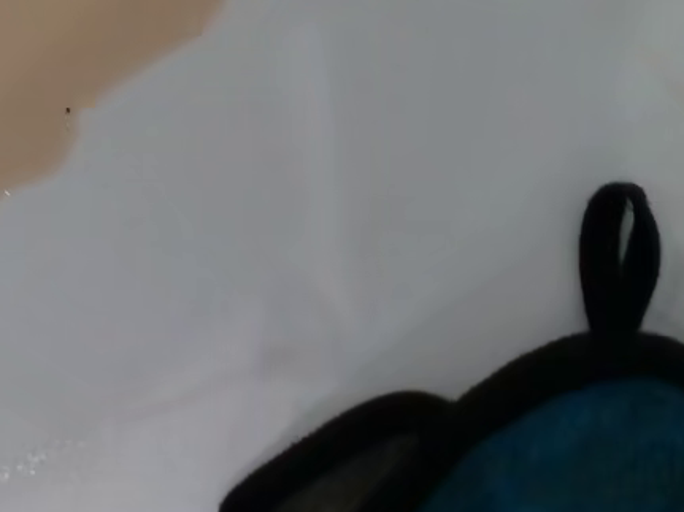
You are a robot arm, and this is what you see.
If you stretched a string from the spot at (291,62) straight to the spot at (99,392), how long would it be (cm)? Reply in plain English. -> The 3D distance between the spot at (291,62) and the spot at (99,392) comes to 8.9 centimetres.
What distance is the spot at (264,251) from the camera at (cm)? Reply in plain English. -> From the viewpoint of this photo, the spot at (264,251) is 22.3 centimetres away.
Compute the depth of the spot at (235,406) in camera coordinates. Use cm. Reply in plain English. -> In this image, the depth of the spot at (235,406) is roughly 22.0 centimetres.
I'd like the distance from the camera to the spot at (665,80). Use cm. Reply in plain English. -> The camera is separated from the spot at (665,80) by 22.3 centimetres.
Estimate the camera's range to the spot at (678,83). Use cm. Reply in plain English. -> The depth of the spot at (678,83) is 22.3 centimetres.
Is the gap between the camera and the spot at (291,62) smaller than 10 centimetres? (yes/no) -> no
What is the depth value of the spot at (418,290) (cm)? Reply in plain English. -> The camera sees the spot at (418,290) at a depth of 22.1 centimetres.
